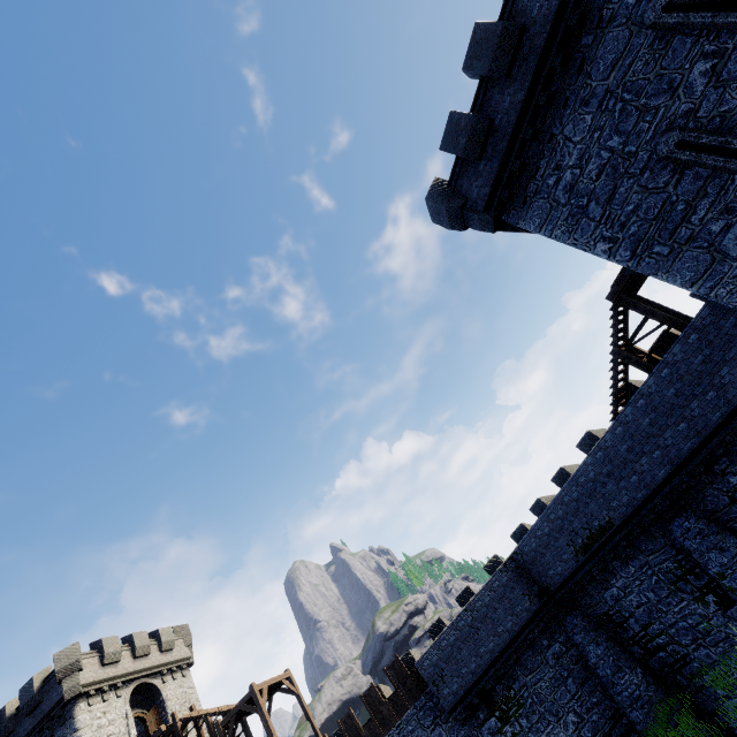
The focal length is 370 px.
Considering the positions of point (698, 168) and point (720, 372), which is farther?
point (720, 372)

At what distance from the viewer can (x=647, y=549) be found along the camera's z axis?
1614cm

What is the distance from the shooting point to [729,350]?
1252 cm

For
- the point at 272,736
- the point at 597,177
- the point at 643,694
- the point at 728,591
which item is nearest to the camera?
the point at 597,177

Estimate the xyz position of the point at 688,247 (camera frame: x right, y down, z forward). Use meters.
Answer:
(9.09, -3.46, 10.48)

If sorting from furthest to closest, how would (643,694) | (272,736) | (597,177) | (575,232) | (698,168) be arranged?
(272,736)
(643,694)
(575,232)
(597,177)
(698,168)

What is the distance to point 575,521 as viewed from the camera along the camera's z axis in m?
17.9

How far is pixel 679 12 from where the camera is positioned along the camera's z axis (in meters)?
9.60

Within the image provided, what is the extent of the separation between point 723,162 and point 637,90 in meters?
3.25

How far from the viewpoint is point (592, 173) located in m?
11.9

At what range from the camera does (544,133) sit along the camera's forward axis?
12.6 m

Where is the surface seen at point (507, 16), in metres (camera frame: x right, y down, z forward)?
(4.63, -11.74, 12.30)

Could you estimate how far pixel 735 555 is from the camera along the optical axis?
43.1 feet

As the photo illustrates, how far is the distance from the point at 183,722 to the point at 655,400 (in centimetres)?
3627

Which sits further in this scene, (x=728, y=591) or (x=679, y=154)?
(x=728, y=591)

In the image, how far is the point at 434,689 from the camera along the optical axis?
20.0m

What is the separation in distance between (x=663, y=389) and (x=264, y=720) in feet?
90.8

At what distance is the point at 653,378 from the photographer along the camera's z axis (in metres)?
14.3

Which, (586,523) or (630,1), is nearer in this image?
(630,1)

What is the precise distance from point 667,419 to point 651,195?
27.8ft

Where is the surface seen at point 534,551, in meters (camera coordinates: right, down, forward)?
(8.99, 9.86, 19.91)

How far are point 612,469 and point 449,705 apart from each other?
599 inches

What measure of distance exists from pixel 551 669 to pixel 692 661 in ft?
24.6
